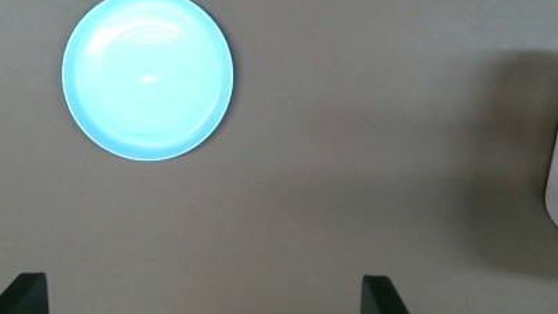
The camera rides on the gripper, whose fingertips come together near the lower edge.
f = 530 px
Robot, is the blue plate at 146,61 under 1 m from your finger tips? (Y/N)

Y

